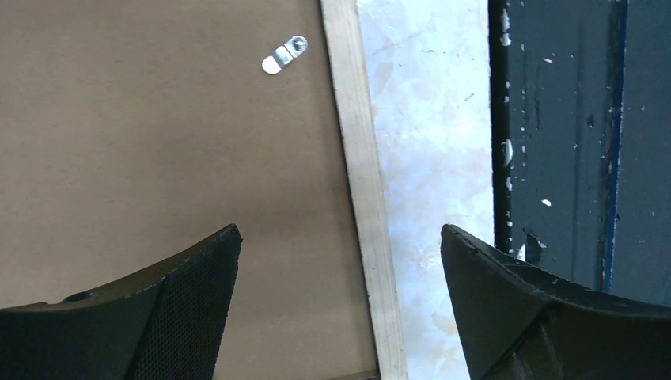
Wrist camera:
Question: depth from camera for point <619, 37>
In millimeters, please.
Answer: 176 millimeters.

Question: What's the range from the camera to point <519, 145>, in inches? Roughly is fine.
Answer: 7 inches.

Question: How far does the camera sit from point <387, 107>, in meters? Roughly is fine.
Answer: 0.18 meters.

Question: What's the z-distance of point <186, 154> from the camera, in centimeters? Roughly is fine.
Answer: 17 centimeters.

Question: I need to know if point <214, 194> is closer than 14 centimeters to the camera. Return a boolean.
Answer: False

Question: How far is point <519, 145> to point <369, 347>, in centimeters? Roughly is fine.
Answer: 15 centimeters.

